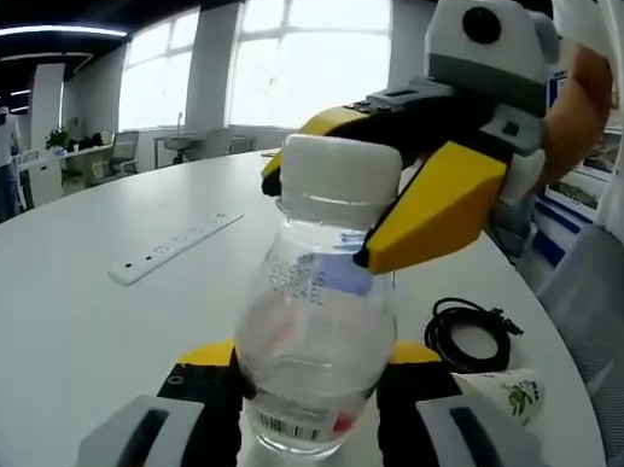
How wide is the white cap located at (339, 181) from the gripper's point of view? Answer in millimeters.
Around 20 millimeters across.
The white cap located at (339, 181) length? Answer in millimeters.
Approximately 30 millimeters.
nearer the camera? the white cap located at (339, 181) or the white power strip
The white cap, I think.
